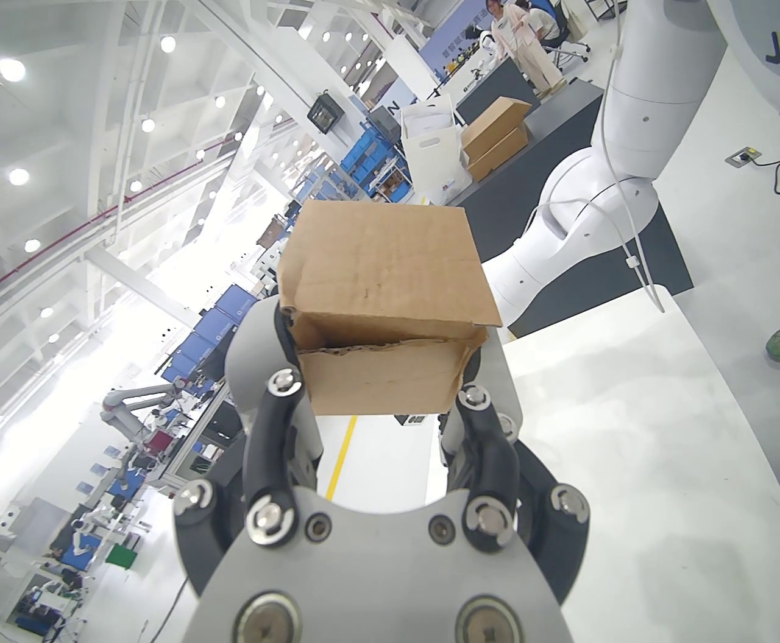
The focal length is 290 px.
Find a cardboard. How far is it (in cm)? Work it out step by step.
Location: (386, 295)
Endpoints: (281, 307), (495, 307)
Span in the image = 495 - 281 = 214 px
Actual span ≈ 7.4 cm
Depth = focal length · actual span / span in the image = 290 · 7.4 / 214 = 10.0 cm
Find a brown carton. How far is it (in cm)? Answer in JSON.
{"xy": [504, 114], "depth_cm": 94.6}
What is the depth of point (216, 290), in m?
6.730
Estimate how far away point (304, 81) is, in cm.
597.9
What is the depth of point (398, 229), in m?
0.131
